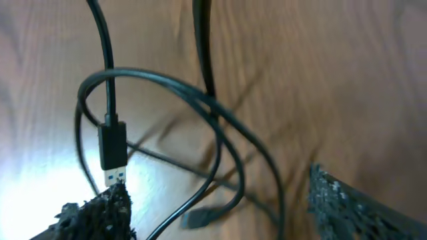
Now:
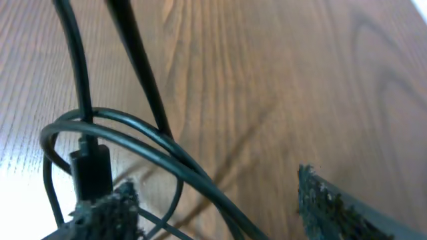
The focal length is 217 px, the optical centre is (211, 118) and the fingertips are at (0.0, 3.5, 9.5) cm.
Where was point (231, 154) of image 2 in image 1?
[243, 94]
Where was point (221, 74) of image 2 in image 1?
[226, 28]
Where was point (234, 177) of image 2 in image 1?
[247, 113]
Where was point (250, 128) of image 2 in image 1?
[258, 71]
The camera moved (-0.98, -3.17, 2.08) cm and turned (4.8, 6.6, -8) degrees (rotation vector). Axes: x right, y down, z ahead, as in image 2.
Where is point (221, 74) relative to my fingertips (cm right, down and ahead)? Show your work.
In image 1: (226, 28)
Lens distortion: small
Corrected for the turn = (226, 28) rotated by (-4.8, -6.6, 8) degrees = (212, 50)
Shift in y = 50 - 74 = -24 px
Pixels from centre = 50 - 118 = -68 px
Depth = (focal length * move down - pixels from centre * move ahead) / shift = (217 * (-3.17) - (-68) * 2.08) / (-24) = (-687.89 - (-141.44)) / (-24) = -546.45 / (-24) = 22.8 cm
Right of the camera = (x - centre x) * depth / focal length = (221 - 211) * 22.8 / 217 = 1.1 cm
Down from the camera = (y - centre y) * depth / focal length = (74 - 118) * 22.8 / 217 = -4.6 cm
From the fingertips = (right, down, depth) - fingertips = (1.1, -4.6, 22.8) - (0.0, 3.5, 9.5) = (1.1, -8.1, 13.3) cm
Would closing now pinch that exact spot? no
